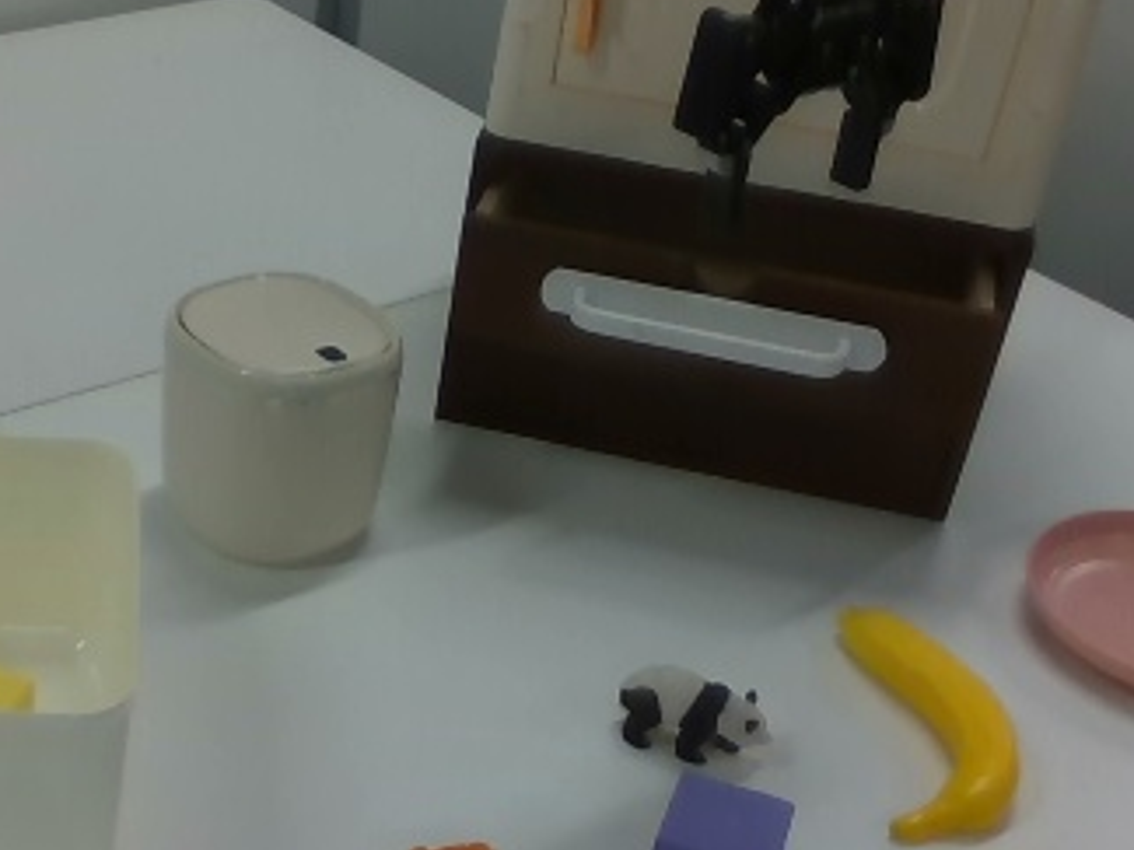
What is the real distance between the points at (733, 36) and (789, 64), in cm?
4.3
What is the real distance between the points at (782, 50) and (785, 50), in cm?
0.2
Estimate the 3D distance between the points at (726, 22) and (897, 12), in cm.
11.4
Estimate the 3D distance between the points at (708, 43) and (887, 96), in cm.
12.1
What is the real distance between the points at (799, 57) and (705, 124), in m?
0.055
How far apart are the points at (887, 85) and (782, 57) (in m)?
0.075
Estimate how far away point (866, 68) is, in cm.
104.1
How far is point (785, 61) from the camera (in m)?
1.015
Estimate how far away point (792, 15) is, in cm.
100.2
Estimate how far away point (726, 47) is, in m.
0.995
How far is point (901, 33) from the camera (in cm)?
106.8
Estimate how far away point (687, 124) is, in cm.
102.2
